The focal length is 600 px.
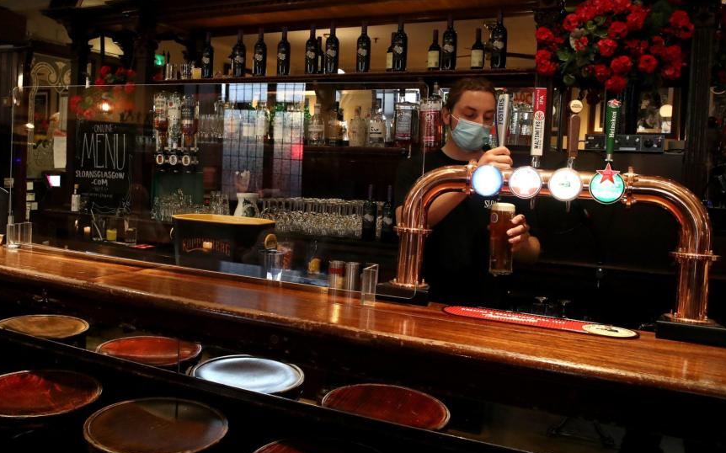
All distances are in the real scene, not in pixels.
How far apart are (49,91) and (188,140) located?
84 centimetres

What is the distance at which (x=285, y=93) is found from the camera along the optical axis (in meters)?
2.22

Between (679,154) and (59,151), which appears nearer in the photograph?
(59,151)

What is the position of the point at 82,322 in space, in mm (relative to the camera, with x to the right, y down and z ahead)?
(-996, 343, 2112)

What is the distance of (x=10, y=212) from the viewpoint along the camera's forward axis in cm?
262

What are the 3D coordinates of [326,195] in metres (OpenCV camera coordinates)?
(-0.14, -0.12, 2.28)

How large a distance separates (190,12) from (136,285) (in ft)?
11.0

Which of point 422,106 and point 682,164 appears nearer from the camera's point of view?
point 422,106

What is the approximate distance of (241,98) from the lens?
7.55ft

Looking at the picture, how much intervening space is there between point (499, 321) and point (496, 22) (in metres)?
2.91

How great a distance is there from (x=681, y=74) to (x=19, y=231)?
337 centimetres

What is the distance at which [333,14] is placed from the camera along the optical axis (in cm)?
433

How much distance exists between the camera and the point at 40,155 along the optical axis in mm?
2731

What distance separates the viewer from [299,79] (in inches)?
176

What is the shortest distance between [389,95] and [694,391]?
5.68 ft

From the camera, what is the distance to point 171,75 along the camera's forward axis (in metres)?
4.87

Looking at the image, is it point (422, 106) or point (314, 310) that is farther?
point (422, 106)

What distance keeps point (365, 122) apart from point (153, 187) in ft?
3.55

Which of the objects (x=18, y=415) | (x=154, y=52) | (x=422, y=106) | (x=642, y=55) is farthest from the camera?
(x=154, y=52)

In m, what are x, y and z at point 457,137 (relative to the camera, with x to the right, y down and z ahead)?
(0.36, -0.33, 2.24)

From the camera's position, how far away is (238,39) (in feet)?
15.4

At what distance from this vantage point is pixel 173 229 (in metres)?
2.26

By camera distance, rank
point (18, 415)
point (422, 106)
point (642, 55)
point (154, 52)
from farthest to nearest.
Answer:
point (154, 52) → point (642, 55) → point (422, 106) → point (18, 415)
